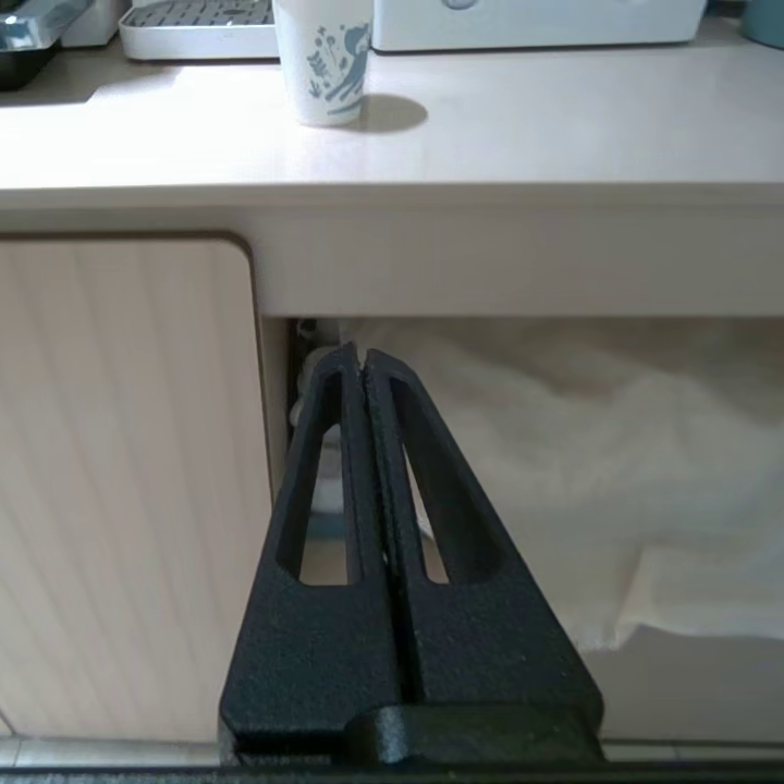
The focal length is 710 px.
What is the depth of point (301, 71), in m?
0.468
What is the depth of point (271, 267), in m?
0.476
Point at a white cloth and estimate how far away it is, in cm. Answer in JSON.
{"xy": [737, 466], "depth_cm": 71.4}
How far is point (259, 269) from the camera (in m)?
0.478
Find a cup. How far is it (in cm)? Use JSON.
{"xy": [340, 58], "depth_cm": 45.9}
